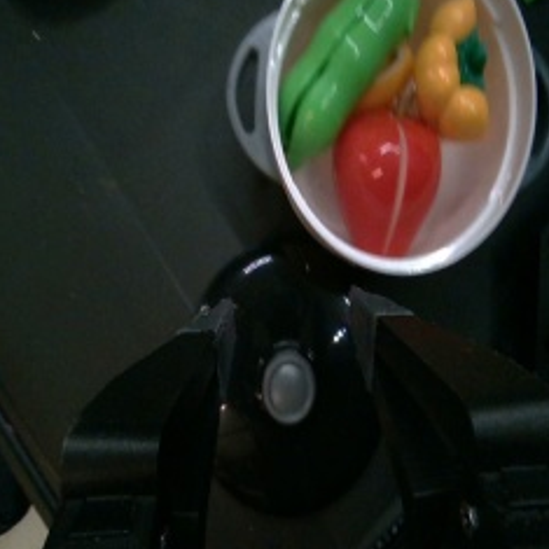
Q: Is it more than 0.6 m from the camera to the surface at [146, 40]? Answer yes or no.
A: no
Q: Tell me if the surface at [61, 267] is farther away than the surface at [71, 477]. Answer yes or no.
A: yes
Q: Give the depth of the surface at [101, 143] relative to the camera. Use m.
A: 0.237
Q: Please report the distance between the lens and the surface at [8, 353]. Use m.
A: 0.234
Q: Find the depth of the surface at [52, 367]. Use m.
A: 0.231
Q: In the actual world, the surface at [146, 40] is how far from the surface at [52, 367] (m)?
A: 0.170
